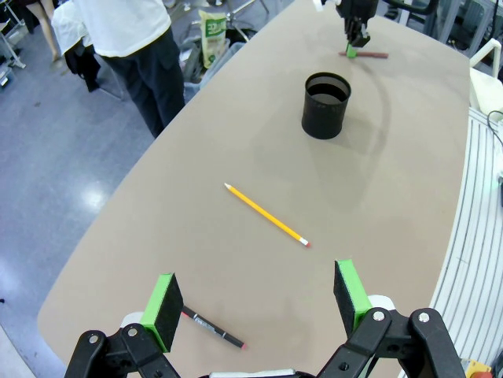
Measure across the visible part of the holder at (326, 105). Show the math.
Actual size ≈ 7.4 cm
Edge pixels: (304, 103), (346, 108)
Size in the image = sqrt((346 - 304)^2 + (108 - 103)^2) = 42 px
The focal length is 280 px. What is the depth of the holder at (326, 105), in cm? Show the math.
Depth = focal length * actual size / size in the image = 280 * 7.4 / 42 = 49.3 cm
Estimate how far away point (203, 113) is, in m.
0.588
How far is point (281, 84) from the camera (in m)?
0.608
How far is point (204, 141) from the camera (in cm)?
55.6
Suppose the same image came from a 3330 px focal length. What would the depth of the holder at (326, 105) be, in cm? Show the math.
Depth = focal length * actual size / size in the image = 3330 * 7.4 / 42 = 586.7 cm
